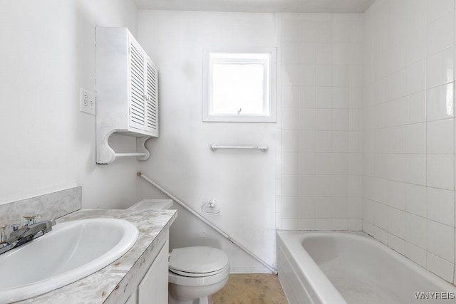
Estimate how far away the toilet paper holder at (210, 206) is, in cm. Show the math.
Edges: (200, 210), (220, 210)
Actual size ≈ 16.7 cm
Apparent size = 220 − 200 = 20 px
Focal length ≈ 200 px
Depth = focal length × actual size / apparent size = 200 × 16.7 / 20 = 167.0 cm
